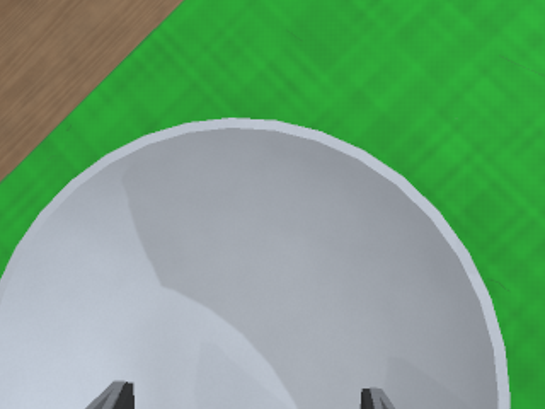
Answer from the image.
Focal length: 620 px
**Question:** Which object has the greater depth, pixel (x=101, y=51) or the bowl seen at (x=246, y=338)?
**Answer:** pixel (x=101, y=51)

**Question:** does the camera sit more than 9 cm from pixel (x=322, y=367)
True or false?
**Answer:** True.

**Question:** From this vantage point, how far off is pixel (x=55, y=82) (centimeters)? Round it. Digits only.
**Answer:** 114

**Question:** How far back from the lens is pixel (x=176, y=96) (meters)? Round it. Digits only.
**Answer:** 0.23

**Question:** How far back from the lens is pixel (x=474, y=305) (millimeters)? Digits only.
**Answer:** 168

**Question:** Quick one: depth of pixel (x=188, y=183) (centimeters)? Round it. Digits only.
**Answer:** 20

